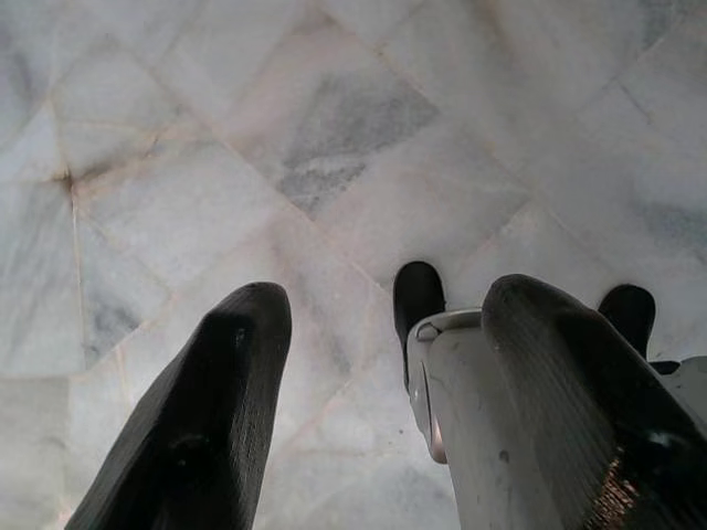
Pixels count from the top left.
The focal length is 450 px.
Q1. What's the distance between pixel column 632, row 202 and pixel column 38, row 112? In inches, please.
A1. approximately 36.9in

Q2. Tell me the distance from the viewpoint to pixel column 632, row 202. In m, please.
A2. approximately 0.640m

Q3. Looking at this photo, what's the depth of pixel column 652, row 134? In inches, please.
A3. approximately 25.2in

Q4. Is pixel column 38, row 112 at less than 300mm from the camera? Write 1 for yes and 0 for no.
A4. 0

